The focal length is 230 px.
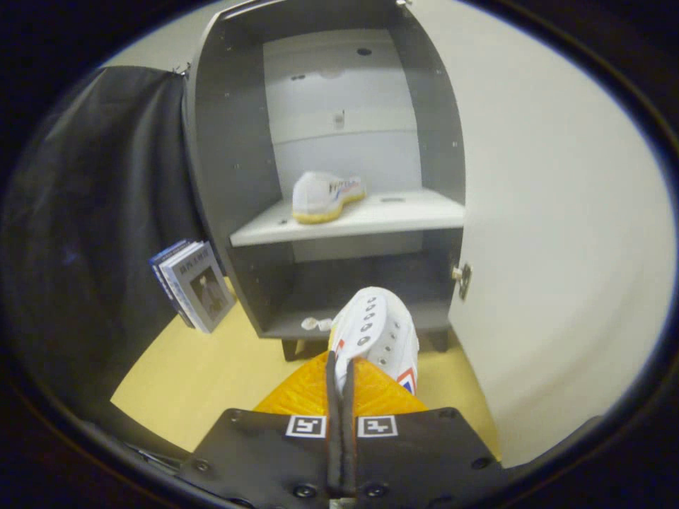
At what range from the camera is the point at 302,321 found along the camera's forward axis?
392 mm

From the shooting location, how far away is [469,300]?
0.894 ft

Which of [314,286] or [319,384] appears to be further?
[314,286]

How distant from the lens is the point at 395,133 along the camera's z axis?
457mm

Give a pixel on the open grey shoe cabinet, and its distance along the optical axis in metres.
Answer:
[225, 176], 0.290 metres

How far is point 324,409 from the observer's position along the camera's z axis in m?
0.08

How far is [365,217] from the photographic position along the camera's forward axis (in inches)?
11.73

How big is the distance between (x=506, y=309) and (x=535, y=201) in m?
0.13

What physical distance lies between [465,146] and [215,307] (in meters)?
0.70

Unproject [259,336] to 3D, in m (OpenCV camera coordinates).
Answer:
(-0.142, 0.164, 0.370)

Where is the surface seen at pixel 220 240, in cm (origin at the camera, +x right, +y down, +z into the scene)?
(-16.2, -2.4, 28.6)

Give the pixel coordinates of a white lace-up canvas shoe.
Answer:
[374, 330]

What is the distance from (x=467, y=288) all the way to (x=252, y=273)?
33.0cm

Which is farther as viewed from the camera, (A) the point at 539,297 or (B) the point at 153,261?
(B) the point at 153,261

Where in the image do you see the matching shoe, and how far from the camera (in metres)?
[325,195], 0.282 metres

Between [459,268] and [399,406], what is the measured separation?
27.2 cm

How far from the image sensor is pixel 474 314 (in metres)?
0.26

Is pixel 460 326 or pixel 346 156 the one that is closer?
pixel 460 326

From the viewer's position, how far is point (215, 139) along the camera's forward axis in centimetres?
25.3

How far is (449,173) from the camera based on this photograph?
0.32 metres
